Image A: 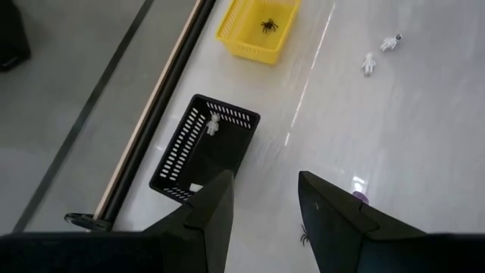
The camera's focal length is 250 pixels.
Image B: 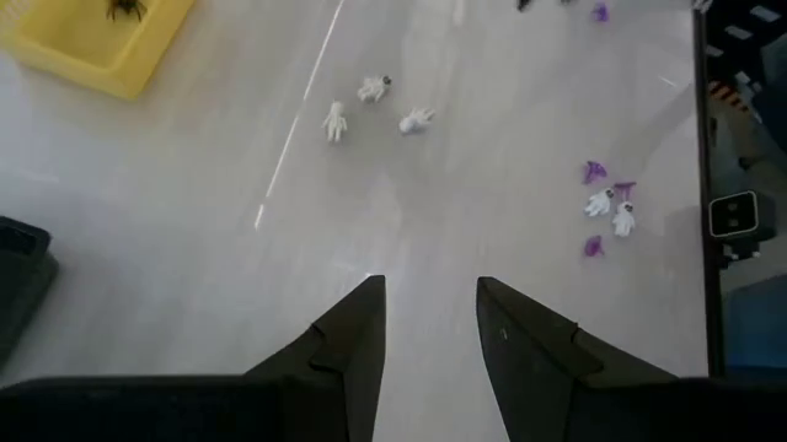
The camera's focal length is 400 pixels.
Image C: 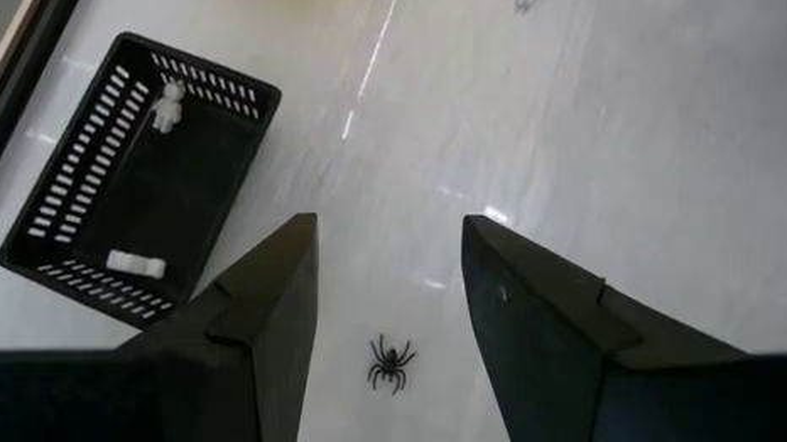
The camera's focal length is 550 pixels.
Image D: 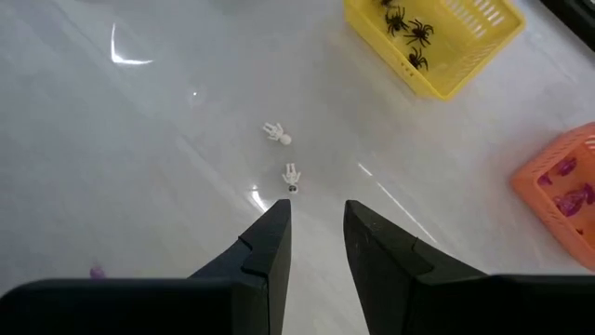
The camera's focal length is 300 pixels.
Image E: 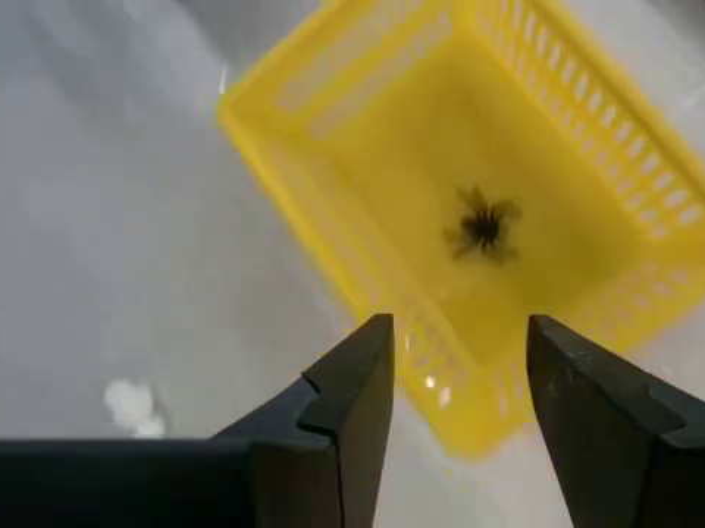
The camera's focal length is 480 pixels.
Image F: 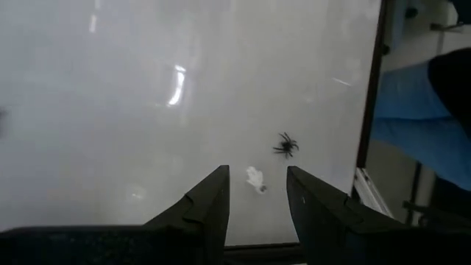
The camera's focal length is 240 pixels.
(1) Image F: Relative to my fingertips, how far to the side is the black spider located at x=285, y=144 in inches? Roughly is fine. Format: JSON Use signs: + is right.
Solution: {"right_in": 2}
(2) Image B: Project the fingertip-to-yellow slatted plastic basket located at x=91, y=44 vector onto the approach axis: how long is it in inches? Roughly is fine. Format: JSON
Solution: {"estimate_in": 9}
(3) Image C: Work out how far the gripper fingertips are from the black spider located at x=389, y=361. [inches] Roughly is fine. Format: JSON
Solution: {"estimate_in": 10}
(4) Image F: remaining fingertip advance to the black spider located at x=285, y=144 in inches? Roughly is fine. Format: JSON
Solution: {"estimate_in": 7}
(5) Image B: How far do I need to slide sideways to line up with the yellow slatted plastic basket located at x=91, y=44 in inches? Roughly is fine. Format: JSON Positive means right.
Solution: {"right_in": -10}
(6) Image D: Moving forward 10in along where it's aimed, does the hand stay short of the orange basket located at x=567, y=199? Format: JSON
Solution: {"estimate": false}
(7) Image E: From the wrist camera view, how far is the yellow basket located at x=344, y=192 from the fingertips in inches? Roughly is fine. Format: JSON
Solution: {"estimate_in": 5}
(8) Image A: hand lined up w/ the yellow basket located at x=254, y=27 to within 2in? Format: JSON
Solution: {"estimate": false}
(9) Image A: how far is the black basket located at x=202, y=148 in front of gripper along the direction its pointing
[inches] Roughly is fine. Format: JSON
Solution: {"estimate_in": 11}
